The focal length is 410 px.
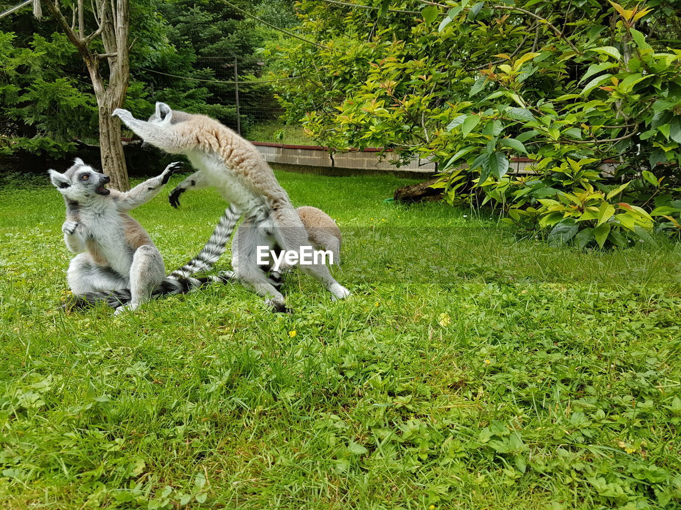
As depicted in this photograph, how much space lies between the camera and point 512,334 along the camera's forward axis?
91.0 inches

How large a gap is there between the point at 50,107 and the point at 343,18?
8207 mm

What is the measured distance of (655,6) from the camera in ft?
10.6

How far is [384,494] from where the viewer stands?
1.41 meters

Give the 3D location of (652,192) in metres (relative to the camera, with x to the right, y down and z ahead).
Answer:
(3.16, -0.64, 4.16)

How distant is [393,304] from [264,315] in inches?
33.4

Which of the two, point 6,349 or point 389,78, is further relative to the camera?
point 389,78

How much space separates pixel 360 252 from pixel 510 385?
8.20ft

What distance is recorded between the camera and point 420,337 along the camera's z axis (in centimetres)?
228

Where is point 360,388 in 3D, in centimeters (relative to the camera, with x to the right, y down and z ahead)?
(9, 62, 190)

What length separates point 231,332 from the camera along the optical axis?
7.91 ft

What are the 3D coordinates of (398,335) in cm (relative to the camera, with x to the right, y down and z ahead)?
(33, 45, 231)

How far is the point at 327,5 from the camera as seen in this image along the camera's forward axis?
30.4ft

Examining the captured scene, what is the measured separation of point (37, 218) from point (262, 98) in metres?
10.8

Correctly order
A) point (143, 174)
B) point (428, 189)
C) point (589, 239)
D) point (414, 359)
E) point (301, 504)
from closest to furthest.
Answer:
point (301, 504) < point (414, 359) < point (589, 239) < point (428, 189) < point (143, 174)

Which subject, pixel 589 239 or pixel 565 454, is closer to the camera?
pixel 565 454

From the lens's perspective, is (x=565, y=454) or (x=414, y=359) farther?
(x=414, y=359)

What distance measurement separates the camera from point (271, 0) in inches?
913

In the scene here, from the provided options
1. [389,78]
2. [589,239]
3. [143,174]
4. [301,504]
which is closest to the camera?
[301,504]

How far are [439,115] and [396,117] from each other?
2.47ft

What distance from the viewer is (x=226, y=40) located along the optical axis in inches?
677

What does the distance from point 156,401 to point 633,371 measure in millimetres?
2196

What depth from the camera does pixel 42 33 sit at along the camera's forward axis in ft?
39.9
